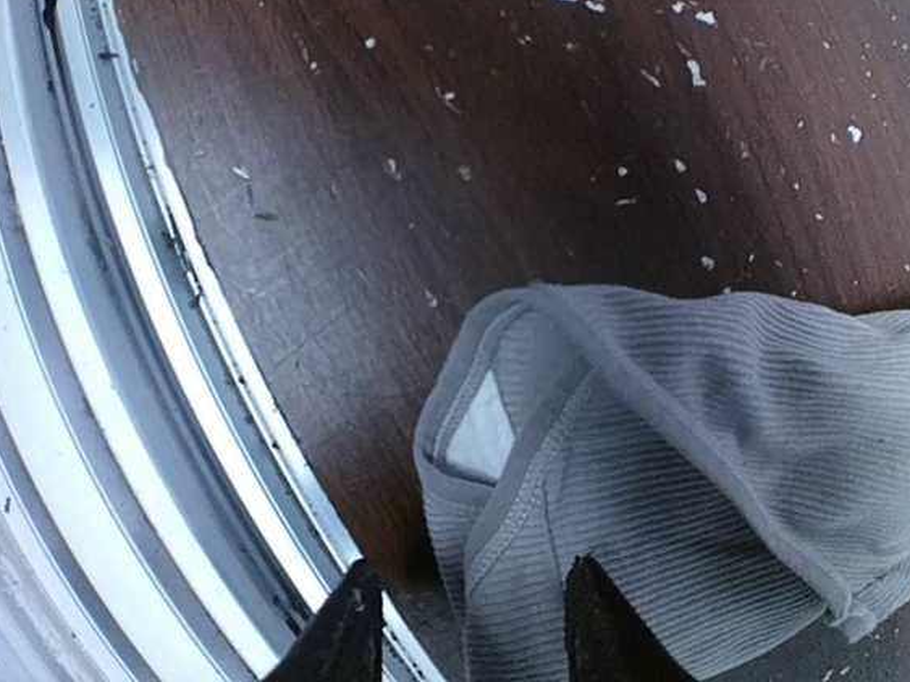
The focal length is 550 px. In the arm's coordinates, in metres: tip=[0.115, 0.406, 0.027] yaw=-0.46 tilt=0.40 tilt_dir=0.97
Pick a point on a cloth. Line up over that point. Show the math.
Cloth: pixel (758, 456)
Spot straight below the gripper: (474, 580)
Offset right in the picture ≈ 0.057 m
Offset up in the picture ≈ 0.020 m
Picture right, in the arm's axes = (cos(yaw), sin(yaw)) = (cos(-0.46), sin(-0.46)) = (0.896, -0.444)
Picture up, in the arm's axes = (-sin(yaw), cos(yaw)) = (0.444, 0.896)
Move = offset right × picture right + offset up × picture up = 0.057 × (0.896, -0.444) + 0.020 × (0.444, 0.896) = (0.060, -0.007) m
New position = tip + move = (0.115, 0.406) + (0.060, -0.007) = (0.175, 0.399) m
Distance to move = √(0.060² + (-0.007)²) = 0.060 m
Lined up before moving (within 0.02 m)? 0.060 ≥ 0.02, so no
